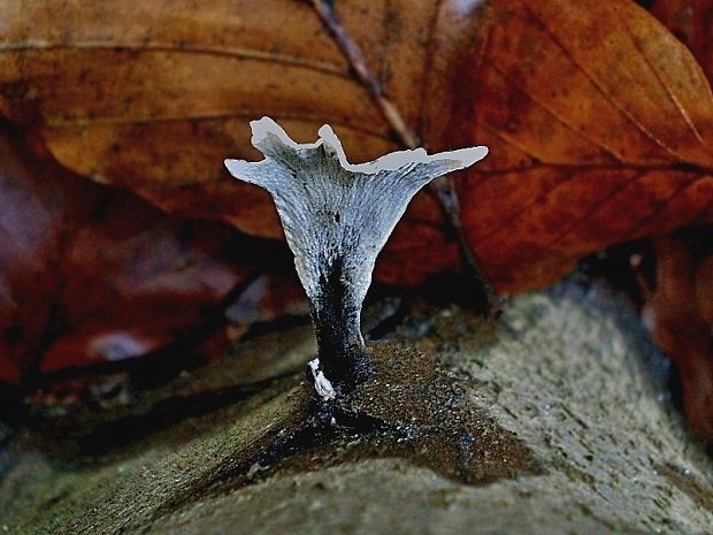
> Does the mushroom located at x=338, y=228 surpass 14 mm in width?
yes
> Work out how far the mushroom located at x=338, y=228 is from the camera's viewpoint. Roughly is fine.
Somewhere near 0.16 m.
